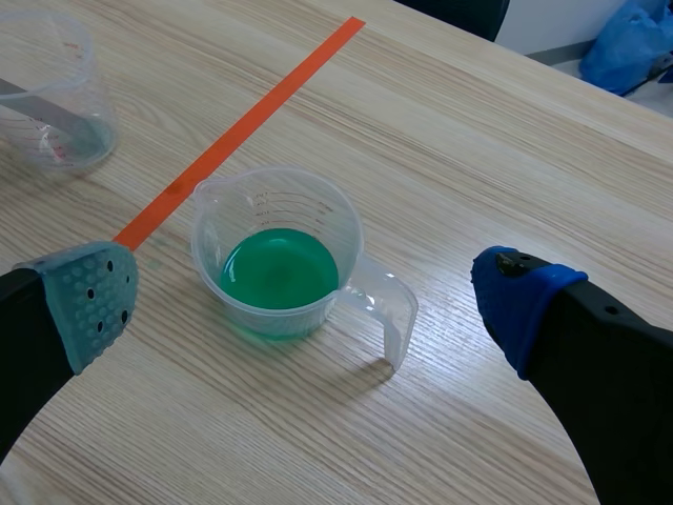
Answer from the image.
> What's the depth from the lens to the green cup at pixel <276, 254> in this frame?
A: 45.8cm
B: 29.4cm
B
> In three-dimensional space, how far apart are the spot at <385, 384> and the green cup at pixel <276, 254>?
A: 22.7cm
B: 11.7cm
B
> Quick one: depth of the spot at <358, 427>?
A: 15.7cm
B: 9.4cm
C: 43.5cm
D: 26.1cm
D
